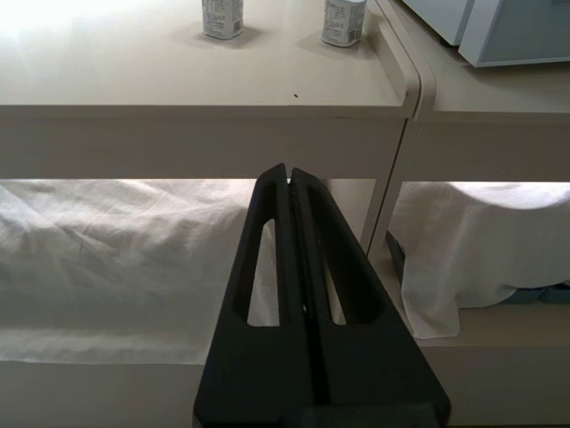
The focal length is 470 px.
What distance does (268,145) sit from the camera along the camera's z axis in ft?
1.650

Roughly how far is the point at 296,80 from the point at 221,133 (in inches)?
3.98

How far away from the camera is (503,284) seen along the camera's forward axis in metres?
0.875

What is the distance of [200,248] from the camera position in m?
0.768

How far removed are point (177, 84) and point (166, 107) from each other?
0.043 meters

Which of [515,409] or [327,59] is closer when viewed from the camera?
[327,59]

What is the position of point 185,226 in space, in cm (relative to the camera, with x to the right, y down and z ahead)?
(-16.3, 1.9, 76.4)

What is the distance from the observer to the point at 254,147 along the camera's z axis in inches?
19.79

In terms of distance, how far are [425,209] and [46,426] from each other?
0.921 m

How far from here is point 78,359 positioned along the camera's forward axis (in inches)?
31.29

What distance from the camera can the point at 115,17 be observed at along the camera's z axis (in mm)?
597

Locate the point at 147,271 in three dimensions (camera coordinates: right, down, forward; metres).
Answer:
(-0.230, 0.096, 0.778)

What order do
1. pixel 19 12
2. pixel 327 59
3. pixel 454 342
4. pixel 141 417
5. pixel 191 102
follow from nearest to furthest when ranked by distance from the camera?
pixel 191 102 → pixel 327 59 → pixel 19 12 → pixel 454 342 → pixel 141 417

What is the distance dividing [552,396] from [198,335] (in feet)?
2.525

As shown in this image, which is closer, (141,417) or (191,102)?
(191,102)

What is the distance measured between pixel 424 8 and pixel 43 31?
1.565 feet

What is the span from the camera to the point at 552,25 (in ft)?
1.691

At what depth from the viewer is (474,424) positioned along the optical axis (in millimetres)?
1139

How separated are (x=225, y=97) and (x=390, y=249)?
61.8cm

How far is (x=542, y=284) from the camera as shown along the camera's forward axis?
89.2cm

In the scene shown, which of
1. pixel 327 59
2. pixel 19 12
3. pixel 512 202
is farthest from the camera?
pixel 512 202

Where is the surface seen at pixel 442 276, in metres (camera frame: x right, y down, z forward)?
(0.273, 0.109, 0.852)

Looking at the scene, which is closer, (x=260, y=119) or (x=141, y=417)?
(x=260, y=119)
